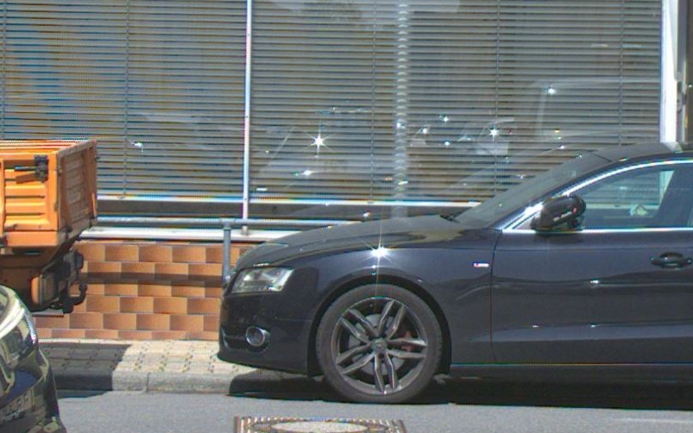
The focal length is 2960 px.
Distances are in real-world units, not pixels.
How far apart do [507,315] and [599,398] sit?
5.56 ft

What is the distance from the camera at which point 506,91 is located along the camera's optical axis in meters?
22.2

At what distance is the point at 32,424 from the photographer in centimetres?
797

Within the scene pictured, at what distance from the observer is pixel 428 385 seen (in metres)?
15.3

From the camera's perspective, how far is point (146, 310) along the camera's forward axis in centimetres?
1819

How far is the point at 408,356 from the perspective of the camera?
15.3m

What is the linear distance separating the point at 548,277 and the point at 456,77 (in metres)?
3.27

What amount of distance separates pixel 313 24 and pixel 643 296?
7.36 metres

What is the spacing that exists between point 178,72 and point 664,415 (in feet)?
26.6

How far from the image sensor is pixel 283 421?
543 inches

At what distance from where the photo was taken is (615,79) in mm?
22101

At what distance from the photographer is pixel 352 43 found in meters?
22.1

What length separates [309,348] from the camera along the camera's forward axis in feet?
50.1

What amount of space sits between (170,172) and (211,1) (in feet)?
4.34

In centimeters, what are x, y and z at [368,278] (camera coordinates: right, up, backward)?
(12, -32, -1523)

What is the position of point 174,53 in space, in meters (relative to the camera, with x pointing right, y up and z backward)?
(-1.07, 1.01, -18.39)

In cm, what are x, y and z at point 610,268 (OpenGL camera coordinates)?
(135, -26, -1519)

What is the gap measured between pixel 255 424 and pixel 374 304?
1861mm
